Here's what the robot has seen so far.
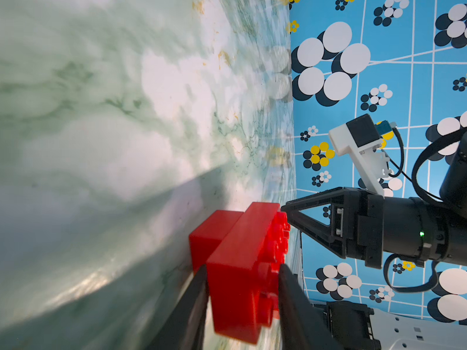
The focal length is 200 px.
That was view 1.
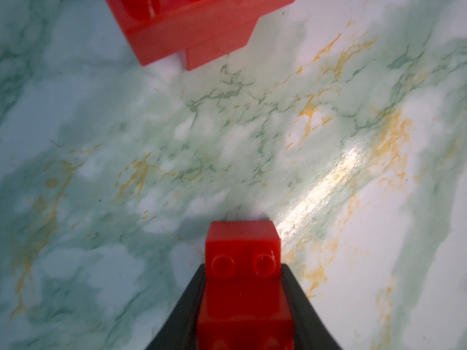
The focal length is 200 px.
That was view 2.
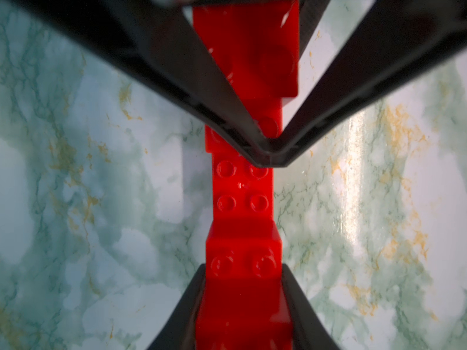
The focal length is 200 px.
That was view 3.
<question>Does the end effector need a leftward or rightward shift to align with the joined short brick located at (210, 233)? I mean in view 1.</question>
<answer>left</answer>
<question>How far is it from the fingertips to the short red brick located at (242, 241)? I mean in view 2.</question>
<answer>about 2.5 cm</answer>
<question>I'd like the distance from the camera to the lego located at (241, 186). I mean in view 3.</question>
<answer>about 9.1 cm</answer>
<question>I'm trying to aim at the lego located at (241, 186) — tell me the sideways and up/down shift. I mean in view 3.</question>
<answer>right: 0.1 cm, up: 3.8 cm</answer>
